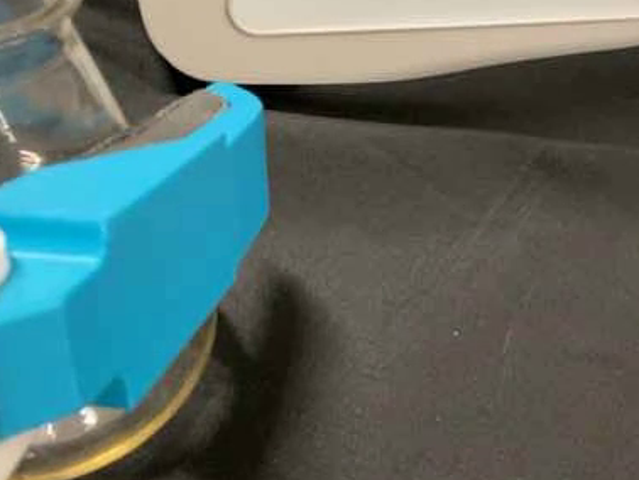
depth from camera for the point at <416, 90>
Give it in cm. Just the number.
31.3
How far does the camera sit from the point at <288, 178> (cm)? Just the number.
26.9
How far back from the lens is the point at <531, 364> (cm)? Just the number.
22.4
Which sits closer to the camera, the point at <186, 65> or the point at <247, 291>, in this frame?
point at <247, 291>
